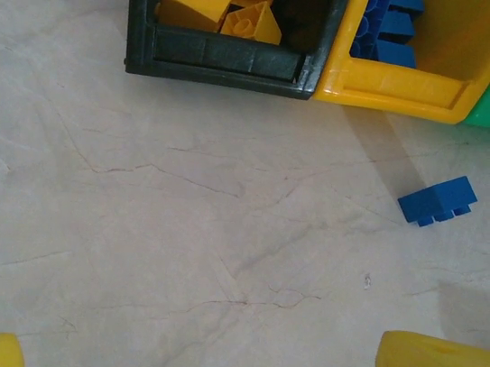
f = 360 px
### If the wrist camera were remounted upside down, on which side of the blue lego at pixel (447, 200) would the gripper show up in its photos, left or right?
Right.

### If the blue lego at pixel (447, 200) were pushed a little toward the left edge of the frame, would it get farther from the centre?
No.

